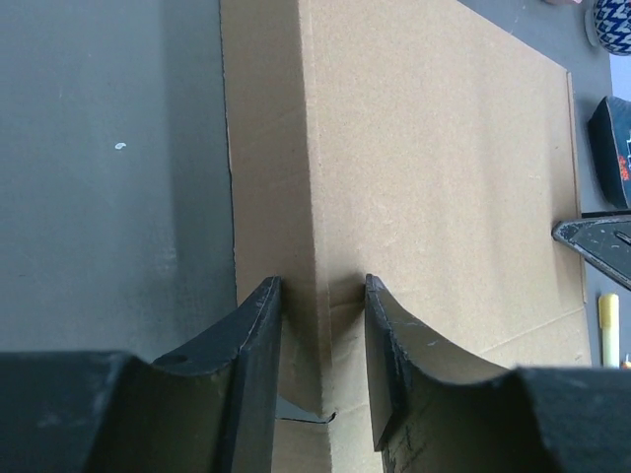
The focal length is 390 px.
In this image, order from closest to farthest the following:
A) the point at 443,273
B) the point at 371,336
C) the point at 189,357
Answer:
the point at 189,357 → the point at 371,336 → the point at 443,273

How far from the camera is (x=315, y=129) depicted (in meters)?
0.133

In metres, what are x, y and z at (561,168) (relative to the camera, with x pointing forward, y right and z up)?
(0.271, 0.171, 0.049)

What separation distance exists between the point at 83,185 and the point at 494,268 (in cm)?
19.6

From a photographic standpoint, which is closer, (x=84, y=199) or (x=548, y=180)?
(x=84, y=199)

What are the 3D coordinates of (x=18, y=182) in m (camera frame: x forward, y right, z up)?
(0.129, -0.102, 0.018)

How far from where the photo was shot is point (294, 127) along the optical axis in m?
0.135

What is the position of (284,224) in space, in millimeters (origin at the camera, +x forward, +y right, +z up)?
(141, -13, 5)

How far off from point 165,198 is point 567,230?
25.1cm

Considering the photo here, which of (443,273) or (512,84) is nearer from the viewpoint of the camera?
(443,273)

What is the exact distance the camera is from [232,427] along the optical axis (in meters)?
0.069

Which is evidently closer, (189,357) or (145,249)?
(189,357)

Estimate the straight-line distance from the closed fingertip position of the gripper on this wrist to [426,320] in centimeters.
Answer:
5.2

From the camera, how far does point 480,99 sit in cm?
20.5

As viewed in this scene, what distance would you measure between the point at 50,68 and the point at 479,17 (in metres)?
0.207

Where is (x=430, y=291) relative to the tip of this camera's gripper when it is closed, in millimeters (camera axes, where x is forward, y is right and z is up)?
(21, 48, -5)

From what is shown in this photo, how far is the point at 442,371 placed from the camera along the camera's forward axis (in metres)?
0.062

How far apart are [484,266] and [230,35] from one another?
0.166 meters

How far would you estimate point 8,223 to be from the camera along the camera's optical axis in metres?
0.126

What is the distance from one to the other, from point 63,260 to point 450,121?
0.573 ft

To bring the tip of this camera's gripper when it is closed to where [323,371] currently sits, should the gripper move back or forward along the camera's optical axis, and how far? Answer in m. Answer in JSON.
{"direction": "back", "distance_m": 0.021}

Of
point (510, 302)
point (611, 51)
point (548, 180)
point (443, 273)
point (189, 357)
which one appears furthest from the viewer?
point (611, 51)

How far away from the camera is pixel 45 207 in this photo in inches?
5.24

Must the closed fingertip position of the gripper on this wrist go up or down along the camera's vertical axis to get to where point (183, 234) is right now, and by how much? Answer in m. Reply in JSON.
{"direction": "up", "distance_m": 0.020}

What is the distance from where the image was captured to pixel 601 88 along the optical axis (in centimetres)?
54.7

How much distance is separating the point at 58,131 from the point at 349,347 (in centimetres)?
13.0

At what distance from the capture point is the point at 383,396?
9.8 cm
